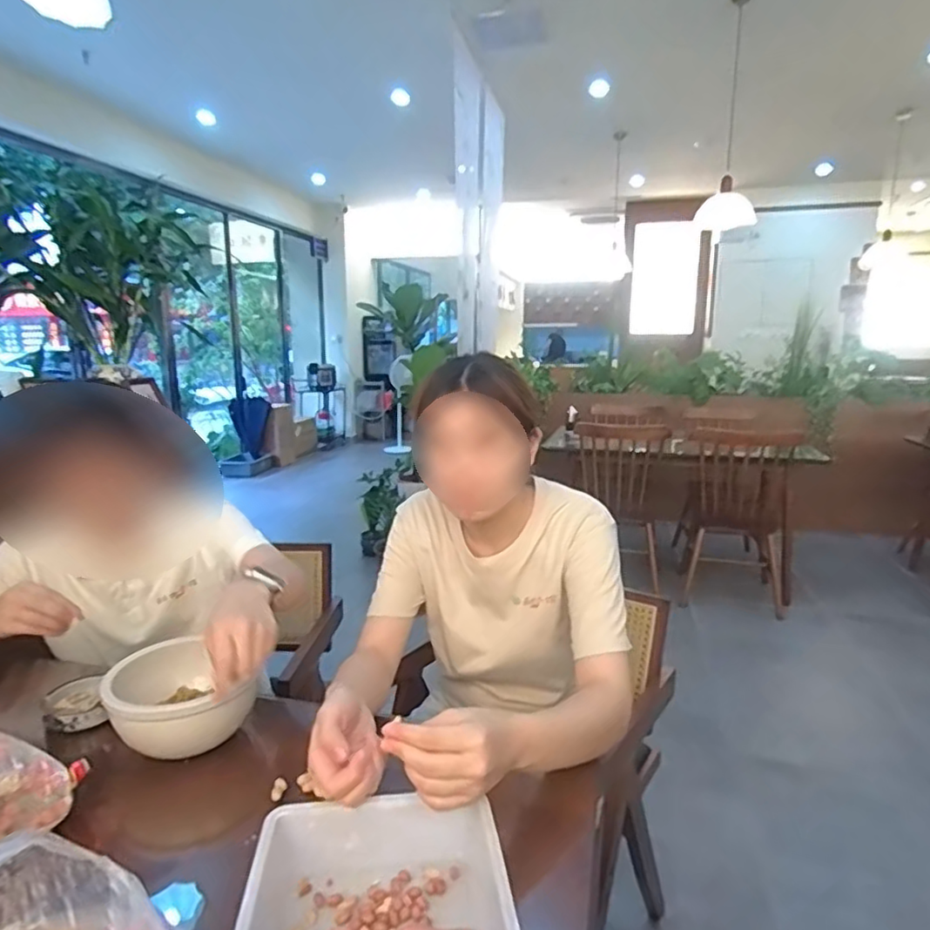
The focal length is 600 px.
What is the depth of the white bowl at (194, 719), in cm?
76.7
